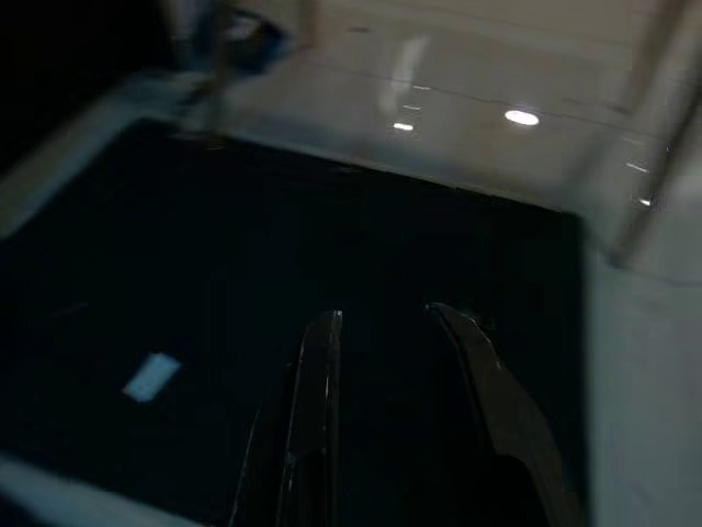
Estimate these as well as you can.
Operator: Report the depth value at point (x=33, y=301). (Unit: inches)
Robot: ~35.4 inches
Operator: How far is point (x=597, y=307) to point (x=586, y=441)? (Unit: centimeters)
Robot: ~28.0 centimeters
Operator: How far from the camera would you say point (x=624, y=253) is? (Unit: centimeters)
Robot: ~93.9 centimeters
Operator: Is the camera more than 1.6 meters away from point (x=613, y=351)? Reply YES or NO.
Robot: NO
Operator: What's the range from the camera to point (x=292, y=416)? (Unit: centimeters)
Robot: ~7.2 centimeters
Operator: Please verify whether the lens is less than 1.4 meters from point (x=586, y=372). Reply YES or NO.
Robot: YES
